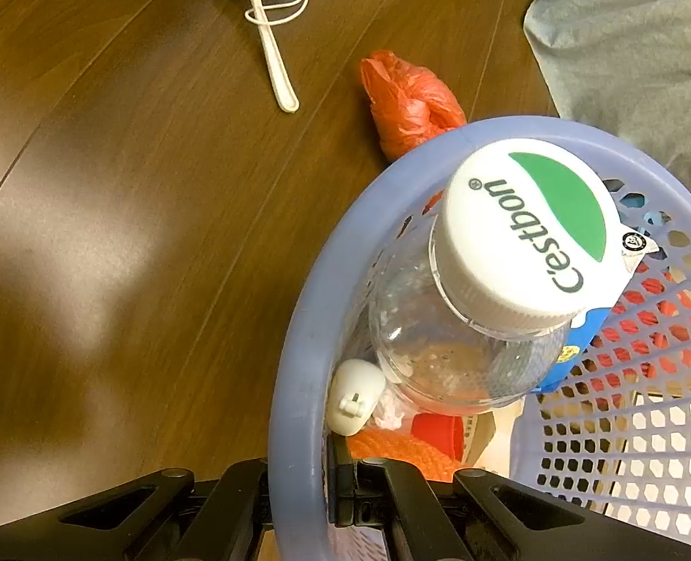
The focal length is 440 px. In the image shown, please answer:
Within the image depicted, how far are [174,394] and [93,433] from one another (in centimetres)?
4.7

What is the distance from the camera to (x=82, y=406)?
0.609 ft

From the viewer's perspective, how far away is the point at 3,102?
0.537 feet

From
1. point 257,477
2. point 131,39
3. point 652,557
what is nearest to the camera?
point 652,557

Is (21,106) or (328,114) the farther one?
(328,114)

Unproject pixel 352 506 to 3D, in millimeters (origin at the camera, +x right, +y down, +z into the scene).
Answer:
(2, 44, 82)

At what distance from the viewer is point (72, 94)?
185mm

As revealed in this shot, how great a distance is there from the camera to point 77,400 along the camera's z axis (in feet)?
0.605

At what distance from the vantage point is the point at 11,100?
0.166m

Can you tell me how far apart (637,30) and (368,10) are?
1.499ft

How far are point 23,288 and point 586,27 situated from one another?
0.600 m

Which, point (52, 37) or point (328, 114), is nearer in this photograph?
point (52, 37)

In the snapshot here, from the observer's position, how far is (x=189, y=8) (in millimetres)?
221

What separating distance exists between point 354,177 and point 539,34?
1.062ft

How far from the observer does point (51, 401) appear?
0.177m

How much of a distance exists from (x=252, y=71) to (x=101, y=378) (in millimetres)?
187

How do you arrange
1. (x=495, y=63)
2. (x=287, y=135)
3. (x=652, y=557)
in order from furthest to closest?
1. (x=495, y=63)
2. (x=287, y=135)
3. (x=652, y=557)

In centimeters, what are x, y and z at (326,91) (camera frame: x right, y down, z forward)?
(-1.0, -12.0, 27.2)

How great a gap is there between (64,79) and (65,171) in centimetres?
5.2

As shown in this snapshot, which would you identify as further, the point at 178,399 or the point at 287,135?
the point at 287,135

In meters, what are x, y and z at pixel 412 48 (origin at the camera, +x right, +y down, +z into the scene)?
(0.054, -0.177, 0.313)

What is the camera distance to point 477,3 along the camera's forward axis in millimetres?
361

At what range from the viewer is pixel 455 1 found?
1.130 ft
